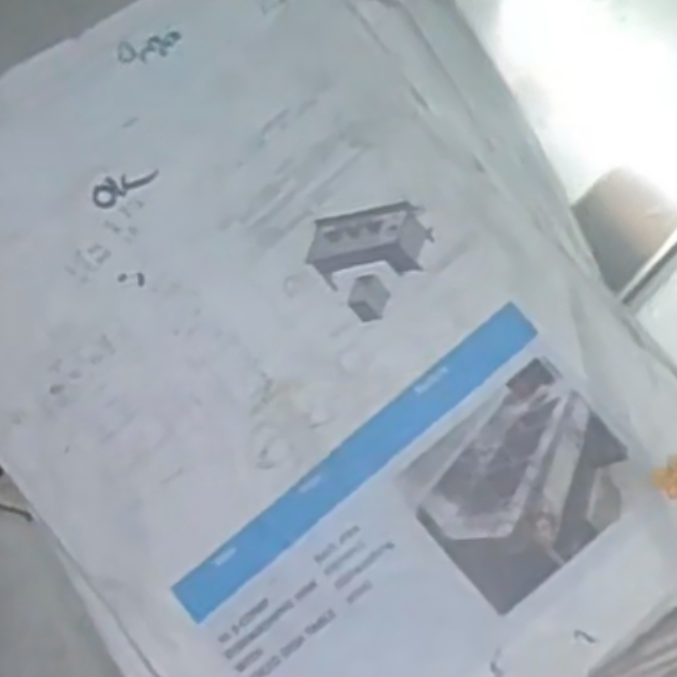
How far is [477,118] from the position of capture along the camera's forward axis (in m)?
0.457

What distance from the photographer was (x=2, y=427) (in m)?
0.451

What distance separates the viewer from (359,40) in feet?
1.551

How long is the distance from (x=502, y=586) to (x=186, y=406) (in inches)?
5.47

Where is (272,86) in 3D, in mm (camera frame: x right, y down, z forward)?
(-26, -100, 478)

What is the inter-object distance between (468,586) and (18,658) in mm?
187

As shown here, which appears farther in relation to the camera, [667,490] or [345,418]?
[345,418]

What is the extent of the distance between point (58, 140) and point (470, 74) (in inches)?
6.63

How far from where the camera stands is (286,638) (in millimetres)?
422

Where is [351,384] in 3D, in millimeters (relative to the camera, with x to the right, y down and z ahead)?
(5, 18, 439)

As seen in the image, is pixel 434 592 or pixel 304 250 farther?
pixel 304 250

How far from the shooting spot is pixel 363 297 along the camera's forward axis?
0.447 meters

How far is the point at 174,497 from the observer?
17.26 inches

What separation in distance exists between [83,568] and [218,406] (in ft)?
0.263

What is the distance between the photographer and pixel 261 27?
0.490m

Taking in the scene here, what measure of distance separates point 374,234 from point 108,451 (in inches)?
5.20

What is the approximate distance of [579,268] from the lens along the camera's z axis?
17.07 inches

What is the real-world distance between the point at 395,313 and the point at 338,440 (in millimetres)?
53

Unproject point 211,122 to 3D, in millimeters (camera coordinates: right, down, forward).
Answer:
(-50, -86, 481)

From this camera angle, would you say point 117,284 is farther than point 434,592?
Yes

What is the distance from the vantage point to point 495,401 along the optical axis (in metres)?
0.427
